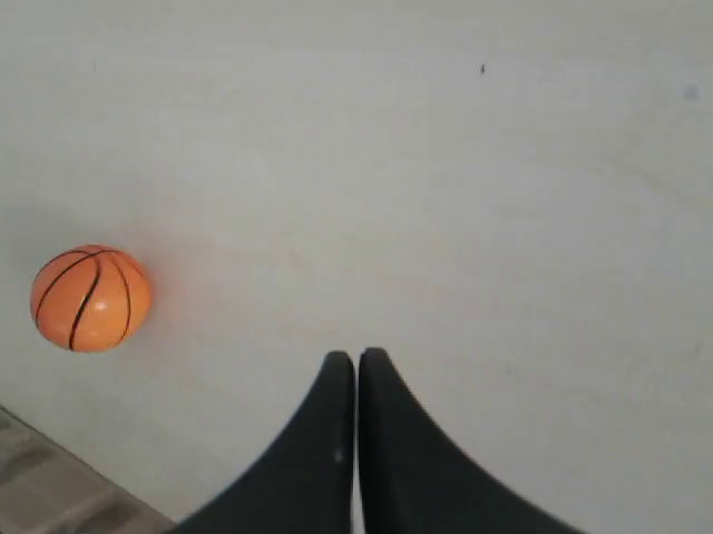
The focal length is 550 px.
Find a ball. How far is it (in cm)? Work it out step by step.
Location: (90, 296)
Endpoints: (91, 245), (91, 350)
Size in the image = 350 - 245 = 105 px
Real size: about 5.9 cm
Distance from the camera = focal length * real size / size in the image = 550 * 5.9 / 105 = 30.9 cm
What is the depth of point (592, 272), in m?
0.215
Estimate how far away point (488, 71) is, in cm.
23.6
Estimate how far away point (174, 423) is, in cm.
32.6
